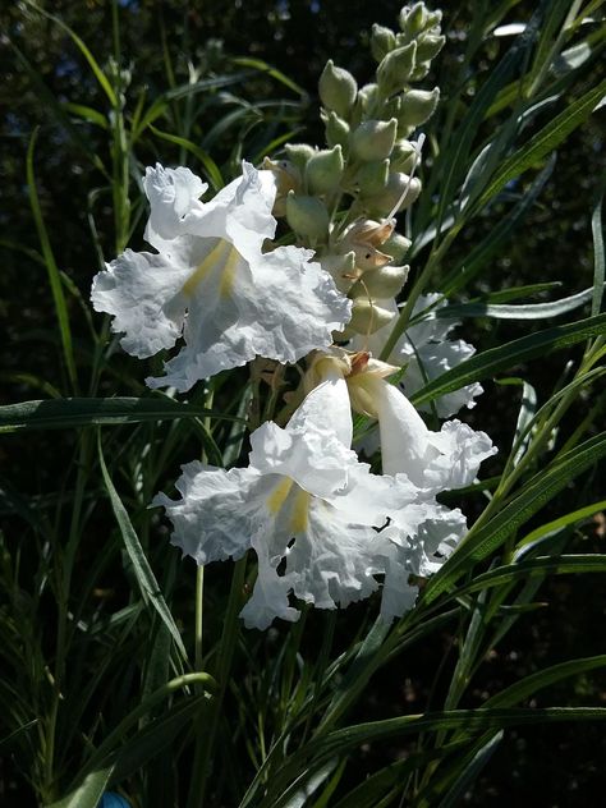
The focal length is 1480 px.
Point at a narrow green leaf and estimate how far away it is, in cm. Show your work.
Location: (50, 267)
Edges: (35, 129), (76, 388)
Size in pixels = sqrt((76 - 35)^2 + (388 - 129)^2) = 262 px
Real size: about 6.4 cm
Distance = focal length * real size / size in pixels = 1480 * 6.4 / 262 = 36.2 cm
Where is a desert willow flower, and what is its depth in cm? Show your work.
Location: (216, 283)
Edges: (119, 257), (347, 316)
Size in pixels = sqrt((347 - 119)^2 + (316 - 257)^2) = 236 px
Real size: about 4.7 cm
Distance = focal length * real size / size in pixels = 1480 * 4.7 / 236 = 29.5 cm
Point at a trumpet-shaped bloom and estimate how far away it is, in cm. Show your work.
Location: (294, 510)
Edges: (174, 543), (407, 480)
Size in pixels = sqrt((407 - 174)^2 + (543 - 480)^2) = 241 px
Real size: about 4.8 cm
Distance = focal length * real size / size in pixels = 1480 * 4.8 / 241 = 29.5 cm
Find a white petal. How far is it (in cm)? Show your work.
Location: (142, 301)
Edges: (127, 249), (157, 350)
Size in pixels = sqrt((157 - 127)^2 + (350 - 249)^2) = 105 px
Real size: about 2.1 cm
Distance = focal length * real size / size in pixels = 1480 * 2.1 / 105 = 29.6 cm
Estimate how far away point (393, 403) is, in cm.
31.4
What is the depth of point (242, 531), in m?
0.292
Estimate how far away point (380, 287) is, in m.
0.317
